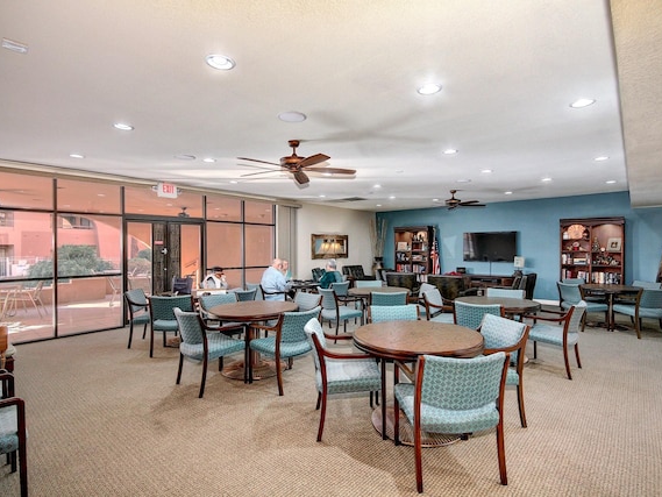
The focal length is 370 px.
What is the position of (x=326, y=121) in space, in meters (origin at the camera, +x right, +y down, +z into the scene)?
(-0.04, -1.28, 3.76)

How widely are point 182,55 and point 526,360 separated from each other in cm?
501

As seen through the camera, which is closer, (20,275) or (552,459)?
(552,459)

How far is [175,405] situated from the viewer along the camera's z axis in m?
3.60

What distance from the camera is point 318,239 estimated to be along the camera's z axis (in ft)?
36.1

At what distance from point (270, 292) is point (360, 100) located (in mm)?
3955

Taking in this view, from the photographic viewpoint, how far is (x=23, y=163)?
18.7 feet

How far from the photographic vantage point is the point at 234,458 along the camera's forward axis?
2703mm

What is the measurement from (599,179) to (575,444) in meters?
6.06

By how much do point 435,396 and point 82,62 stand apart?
3217 mm

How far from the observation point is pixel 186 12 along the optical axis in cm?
201

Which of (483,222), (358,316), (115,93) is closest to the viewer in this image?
(115,93)

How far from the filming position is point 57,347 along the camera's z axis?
573 cm

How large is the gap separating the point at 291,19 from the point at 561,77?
6.66 feet

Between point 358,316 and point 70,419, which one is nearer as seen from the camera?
point 70,419

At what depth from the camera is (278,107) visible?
11.2 ft

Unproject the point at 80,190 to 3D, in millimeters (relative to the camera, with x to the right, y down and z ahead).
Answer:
(-4500, -1048, 6816)

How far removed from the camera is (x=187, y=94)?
3.14 meters

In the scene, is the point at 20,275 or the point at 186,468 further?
the point at 20,275

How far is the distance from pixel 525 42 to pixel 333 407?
3248mm

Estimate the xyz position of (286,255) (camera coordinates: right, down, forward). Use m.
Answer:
(-1.18, 0.19, 10.02)

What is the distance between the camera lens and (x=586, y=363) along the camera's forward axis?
185 inches

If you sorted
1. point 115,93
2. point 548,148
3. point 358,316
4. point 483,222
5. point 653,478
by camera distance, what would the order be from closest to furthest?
point 653,478 < point 115,93 < point 548,148 < point 358,316 < point 483,222
